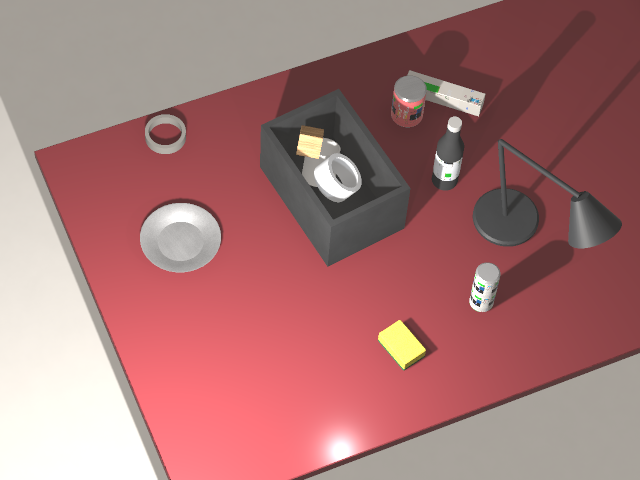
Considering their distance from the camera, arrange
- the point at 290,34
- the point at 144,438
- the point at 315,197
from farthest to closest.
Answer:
the point at 290,34 → the point at 144,438 → the point at 315,197

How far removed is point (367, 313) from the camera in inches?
162.08

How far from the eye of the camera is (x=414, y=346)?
404.3 cm

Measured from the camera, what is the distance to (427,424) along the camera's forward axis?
13.082 ft

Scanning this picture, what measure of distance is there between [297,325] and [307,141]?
404mm

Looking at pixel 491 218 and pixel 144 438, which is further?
pixel 144 438

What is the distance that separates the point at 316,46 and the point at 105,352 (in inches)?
45.03

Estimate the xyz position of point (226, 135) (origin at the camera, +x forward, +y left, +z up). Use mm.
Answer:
(4338, 214, 240)

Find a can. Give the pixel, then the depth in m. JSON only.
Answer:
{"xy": [484, 287], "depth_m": 4.032}

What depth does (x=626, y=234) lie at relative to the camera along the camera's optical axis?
4.246 m

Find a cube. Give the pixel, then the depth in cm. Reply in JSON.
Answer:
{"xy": [310, 142], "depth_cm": 414.6}

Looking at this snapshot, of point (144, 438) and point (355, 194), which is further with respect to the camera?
point (144, 438)

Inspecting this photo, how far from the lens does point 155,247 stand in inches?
164.22

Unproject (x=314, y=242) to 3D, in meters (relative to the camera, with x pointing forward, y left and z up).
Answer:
(4.180, 0.012, -0.006)

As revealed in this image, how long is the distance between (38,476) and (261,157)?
1.089m

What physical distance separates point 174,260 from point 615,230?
96.5 centimetres

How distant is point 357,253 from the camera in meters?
4.193

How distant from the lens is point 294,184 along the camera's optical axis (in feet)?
13.530

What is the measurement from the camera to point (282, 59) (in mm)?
5437
